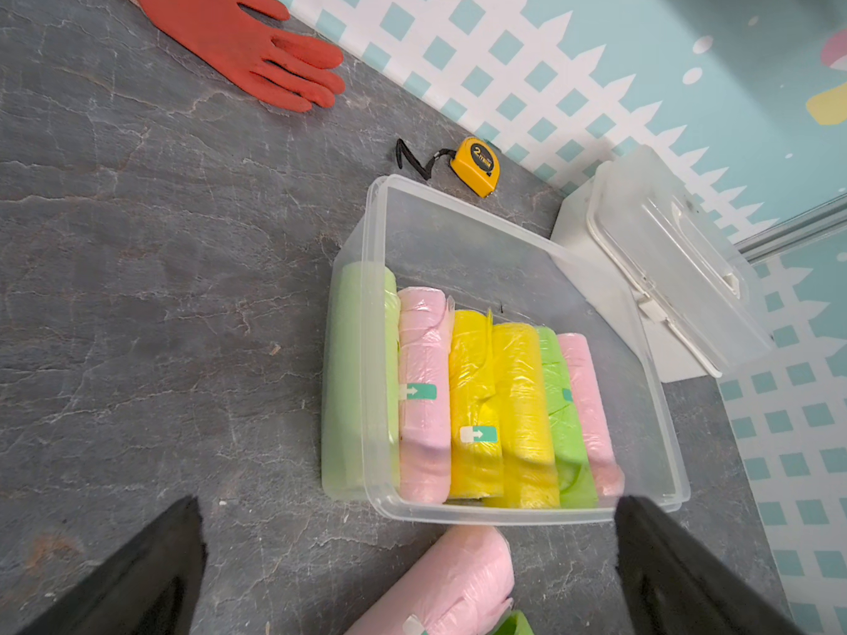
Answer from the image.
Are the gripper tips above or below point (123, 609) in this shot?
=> above
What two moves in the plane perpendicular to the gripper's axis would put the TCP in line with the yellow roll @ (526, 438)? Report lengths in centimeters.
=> right by 9.2 centimeters and down by 14.9 centimeters
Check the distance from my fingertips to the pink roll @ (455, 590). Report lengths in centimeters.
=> 19.0 centimeters
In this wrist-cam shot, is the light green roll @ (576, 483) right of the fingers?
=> yes
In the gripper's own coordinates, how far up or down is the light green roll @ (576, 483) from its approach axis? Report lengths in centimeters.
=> down by 18.7 centimeters
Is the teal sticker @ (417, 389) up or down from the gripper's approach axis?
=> down
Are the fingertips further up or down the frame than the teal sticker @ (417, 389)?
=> down
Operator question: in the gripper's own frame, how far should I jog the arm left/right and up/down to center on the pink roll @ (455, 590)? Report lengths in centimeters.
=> right by 3.0 centimeters and down by 16.9 centimeters
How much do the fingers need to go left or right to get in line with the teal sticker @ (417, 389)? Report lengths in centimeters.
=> right by 0.9 centimeters
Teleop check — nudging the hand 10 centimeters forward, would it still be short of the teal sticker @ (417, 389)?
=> yes
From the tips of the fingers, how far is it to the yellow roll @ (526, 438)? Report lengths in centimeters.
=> 24.6 centimeters
